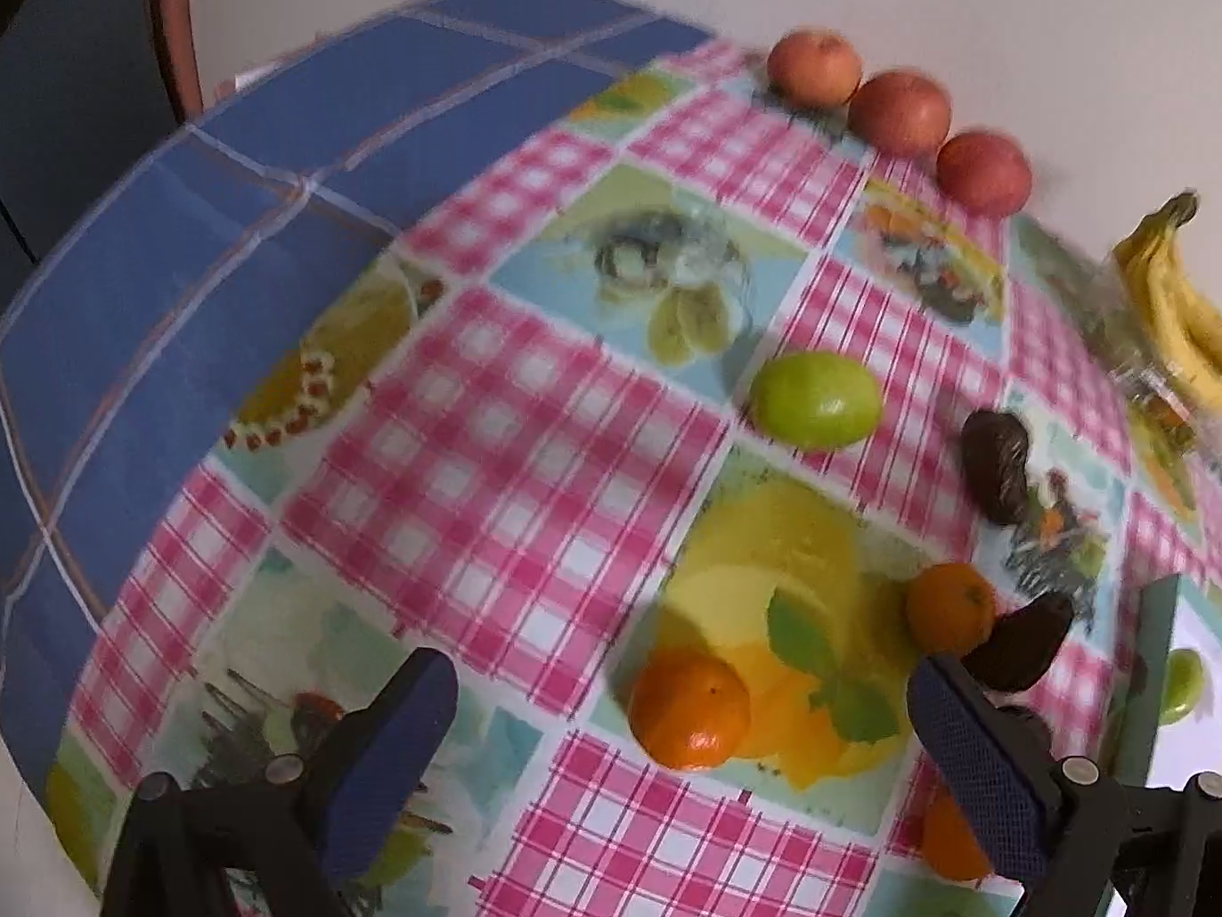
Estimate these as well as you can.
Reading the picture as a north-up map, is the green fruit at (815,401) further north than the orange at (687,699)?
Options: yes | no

yes

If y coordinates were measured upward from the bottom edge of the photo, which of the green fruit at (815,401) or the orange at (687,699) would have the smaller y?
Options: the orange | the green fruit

the orange

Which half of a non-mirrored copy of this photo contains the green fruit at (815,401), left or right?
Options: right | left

right

